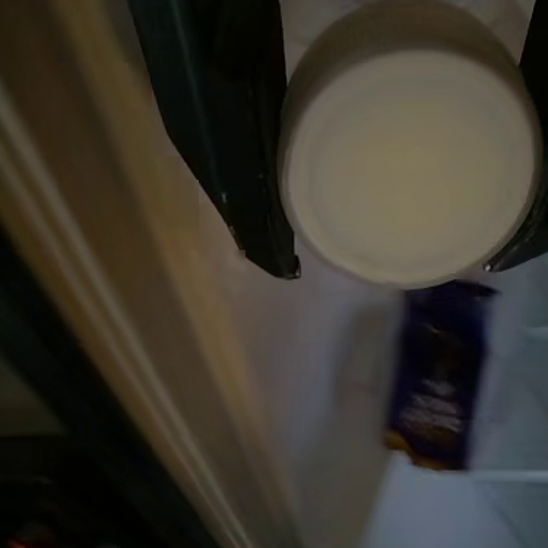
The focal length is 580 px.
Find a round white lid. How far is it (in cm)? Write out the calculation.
Position in the image: (408, 167)
Endpoints: (282, 168), (537, 168)
Size in pixels = 537 - 282 = 255 px
True size ≈ 3.4 cm
Depth = focal length × true size / size in pixels = 580 × 3.4 / 255 = 7.7 cm
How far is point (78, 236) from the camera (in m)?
0.146
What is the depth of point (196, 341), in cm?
20.7
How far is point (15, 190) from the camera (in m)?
0.132
